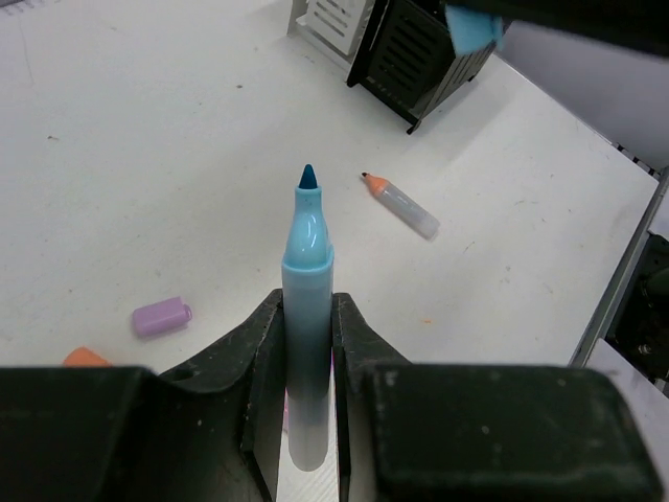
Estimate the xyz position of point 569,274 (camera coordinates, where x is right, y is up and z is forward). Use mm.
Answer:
(287, -23, 481)

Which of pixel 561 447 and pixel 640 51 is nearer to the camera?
pixel 561 447

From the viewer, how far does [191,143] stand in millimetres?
435

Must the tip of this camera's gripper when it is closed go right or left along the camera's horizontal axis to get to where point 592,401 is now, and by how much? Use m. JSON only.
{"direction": "right", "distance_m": 0.027}

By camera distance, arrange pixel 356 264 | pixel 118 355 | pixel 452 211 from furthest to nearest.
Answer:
pixel 452 211, pixel 356 264, pixel 118 355

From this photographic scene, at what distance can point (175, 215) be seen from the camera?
1.290ft

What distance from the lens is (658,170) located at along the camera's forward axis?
2.136 ft

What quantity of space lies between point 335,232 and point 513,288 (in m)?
0.209

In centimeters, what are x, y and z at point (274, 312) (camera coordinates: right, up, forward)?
(-1.5, -1.6, 11.8)

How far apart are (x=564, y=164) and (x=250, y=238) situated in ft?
1.495

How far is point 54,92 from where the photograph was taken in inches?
16.60

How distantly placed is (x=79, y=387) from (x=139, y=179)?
0.411m

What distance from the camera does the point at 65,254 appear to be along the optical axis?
35.2 centimetres

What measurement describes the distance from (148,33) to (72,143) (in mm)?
184

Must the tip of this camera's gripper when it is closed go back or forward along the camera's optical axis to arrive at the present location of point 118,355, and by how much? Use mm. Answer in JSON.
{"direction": "forward", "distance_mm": 178}

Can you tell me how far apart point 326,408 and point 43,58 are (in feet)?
1.650

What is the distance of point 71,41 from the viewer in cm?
45.7

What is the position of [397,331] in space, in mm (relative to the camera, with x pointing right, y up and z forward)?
(69, -73, 396)

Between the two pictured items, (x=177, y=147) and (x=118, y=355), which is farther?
(x=177, y=147)

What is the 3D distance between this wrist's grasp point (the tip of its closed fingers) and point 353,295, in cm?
25.5

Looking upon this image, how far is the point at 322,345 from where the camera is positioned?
124 mm

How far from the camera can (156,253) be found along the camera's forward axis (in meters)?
0.372

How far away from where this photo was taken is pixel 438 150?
52.1cm

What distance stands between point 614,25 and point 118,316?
36.2 centimetres

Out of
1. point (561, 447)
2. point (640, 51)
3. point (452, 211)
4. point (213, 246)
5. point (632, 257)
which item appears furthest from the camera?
point (632, 257)

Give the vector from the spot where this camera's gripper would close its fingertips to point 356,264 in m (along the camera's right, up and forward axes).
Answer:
(0.036, 0.007, 0.269)

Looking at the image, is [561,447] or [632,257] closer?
[561,447]
